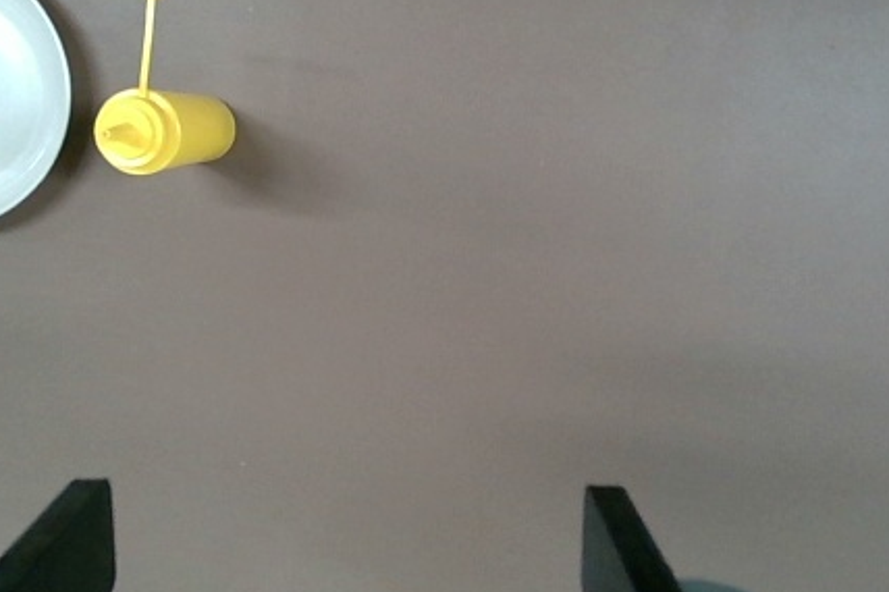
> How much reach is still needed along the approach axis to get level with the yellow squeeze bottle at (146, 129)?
277 millimetres
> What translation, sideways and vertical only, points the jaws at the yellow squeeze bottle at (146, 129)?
left 127 millimetres; up 72 millimetres
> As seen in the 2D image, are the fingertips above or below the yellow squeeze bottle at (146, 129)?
below
